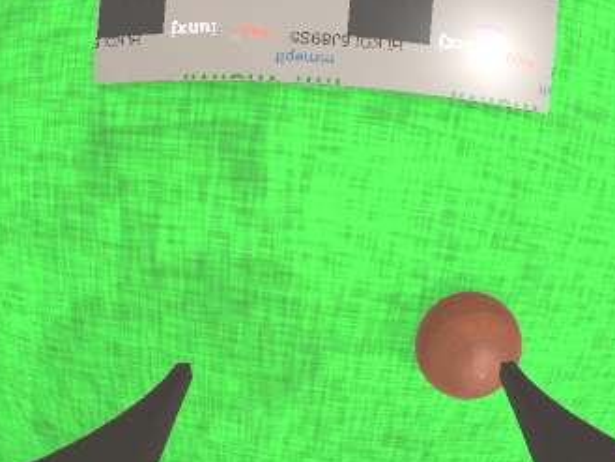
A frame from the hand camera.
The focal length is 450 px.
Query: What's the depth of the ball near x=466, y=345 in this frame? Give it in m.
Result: 0.133
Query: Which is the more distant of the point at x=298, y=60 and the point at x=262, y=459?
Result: point at x=262, y=459
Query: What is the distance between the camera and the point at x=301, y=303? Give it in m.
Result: 0.173
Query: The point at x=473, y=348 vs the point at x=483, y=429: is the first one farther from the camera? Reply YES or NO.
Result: NO
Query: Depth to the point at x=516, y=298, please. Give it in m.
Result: 0.165
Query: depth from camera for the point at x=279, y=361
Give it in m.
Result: 0.182
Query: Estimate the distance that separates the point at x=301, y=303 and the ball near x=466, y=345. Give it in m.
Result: 0.067
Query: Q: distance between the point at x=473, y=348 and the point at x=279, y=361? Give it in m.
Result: 0.084
